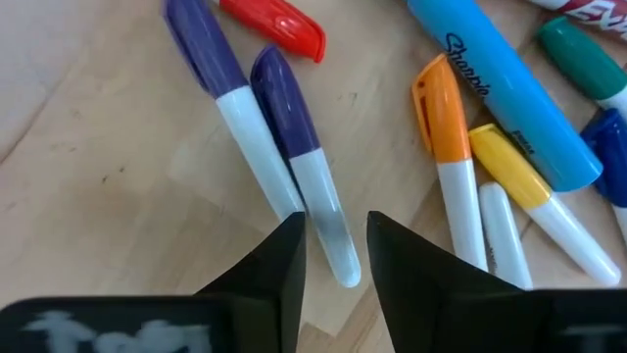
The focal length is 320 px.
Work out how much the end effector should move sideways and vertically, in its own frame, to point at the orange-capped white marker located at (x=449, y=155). right by 3.8 centimeters and up by 2.3 centimeters
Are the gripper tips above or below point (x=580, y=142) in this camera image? below
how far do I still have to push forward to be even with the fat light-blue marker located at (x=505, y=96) 1.7 centimeters
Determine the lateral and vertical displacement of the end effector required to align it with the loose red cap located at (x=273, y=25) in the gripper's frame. left by 2.4 centimeters and up by 6.5 centimeters
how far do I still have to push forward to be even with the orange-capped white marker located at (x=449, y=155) 1.3 centimeters
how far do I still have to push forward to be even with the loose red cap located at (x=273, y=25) 2.2 centimeters
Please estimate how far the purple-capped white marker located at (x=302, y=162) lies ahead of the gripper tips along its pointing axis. 0.8 centimeters
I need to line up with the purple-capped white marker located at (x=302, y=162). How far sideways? left by 1.4 centimeters
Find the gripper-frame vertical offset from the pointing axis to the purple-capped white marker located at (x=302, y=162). up by 2.2 centimeters
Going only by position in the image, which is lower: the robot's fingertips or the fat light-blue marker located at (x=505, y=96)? the robot's fingertips
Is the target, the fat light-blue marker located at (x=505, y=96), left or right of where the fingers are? right
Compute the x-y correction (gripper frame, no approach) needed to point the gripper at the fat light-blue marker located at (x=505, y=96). right by 5.6 centimeters and up by 4.3 centimeters
